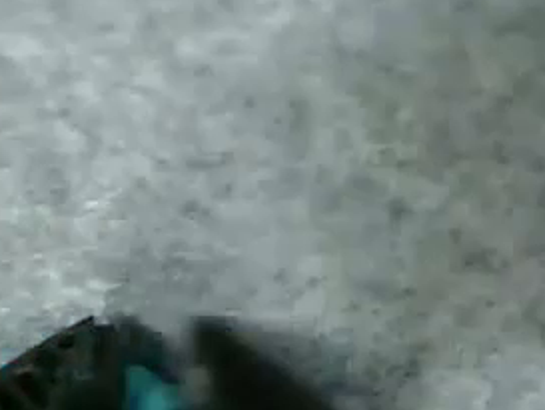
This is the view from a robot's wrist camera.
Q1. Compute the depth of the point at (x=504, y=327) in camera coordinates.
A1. Approx. 119 mm

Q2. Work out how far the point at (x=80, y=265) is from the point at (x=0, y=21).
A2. Approx. 34 mm

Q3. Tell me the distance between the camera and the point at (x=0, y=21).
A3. Approx. 93 mm

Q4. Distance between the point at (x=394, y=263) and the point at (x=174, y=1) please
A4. Approx. 43 mm

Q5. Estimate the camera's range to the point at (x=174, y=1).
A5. Approx. 91 mm

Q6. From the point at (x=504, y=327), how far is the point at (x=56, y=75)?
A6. Approx. 65 mm

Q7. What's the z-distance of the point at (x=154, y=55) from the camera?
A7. Approx. 95 mm

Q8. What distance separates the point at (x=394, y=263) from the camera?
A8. Approx. 112 mm

